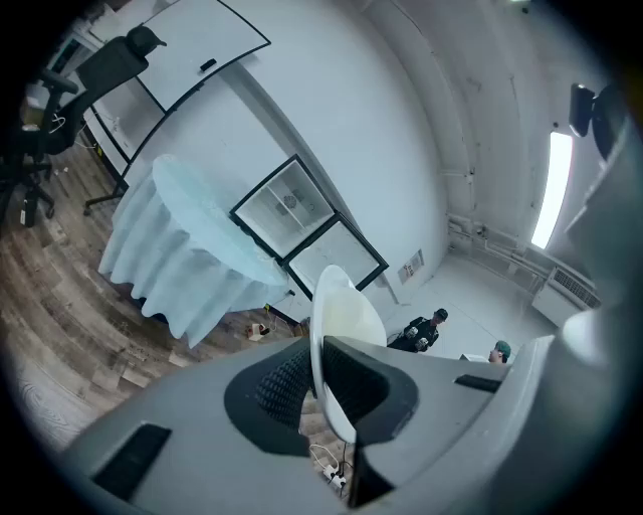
Q1. Please determine how far apart the point at column 389, row 280 and the point at column 412, row 236 are. Measure in meters. Digits only.
A1. 0.69

Q2. Please determine how far apart the point at column 437, row 244 and the point at column 406, row 293 are. Measure in meters. Digits only.
A2. 0.99

Q3. Please determine how far apart the point at column 412, row 214 and the point at column 440, row 236 are. Measure in meters. Digits only.
A3. 0.96

Q4. Distance to the point at column 440, row 236 exceeds distance to the point at column 412, row 214 by how much? Measure in meters. Digits only.
A4. 0.43

Q5. which one is more distant the point at column 406, row 293 or the point at column 389, row 280
A5. point at column 406, row 293

Q6. Tell me how far into the scene the point at column 412, row 236 sits, measured from the camera. Measure in meters. Digits only.
A6. 1.90

